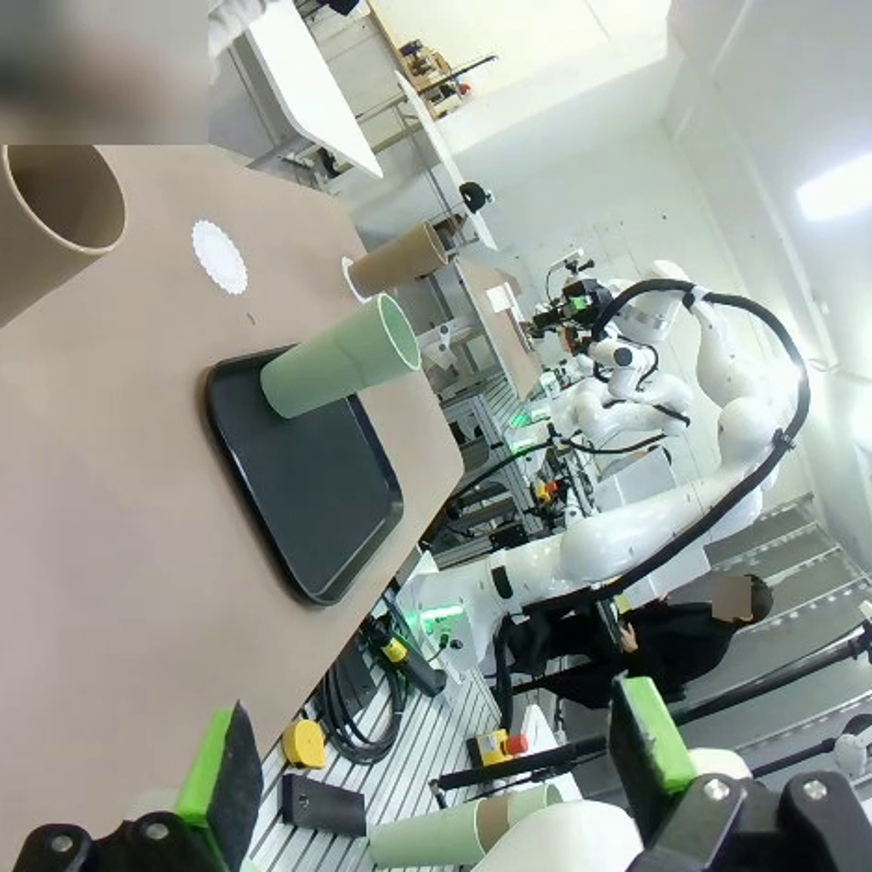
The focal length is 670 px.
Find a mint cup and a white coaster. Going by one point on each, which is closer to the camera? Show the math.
Mint cup: pixel (370, 348), depth ≈ 64.6 cm
White coaster: pixel (218, 255), depth ≈ 72.6 cm
Compare the depths: 64.6 < 72.6
Closer to the camera: mint cup
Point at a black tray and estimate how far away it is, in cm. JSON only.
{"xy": [317, 478], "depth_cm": 74.2}
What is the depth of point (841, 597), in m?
3.953
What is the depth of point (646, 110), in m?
4.330
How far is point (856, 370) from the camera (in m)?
3.471
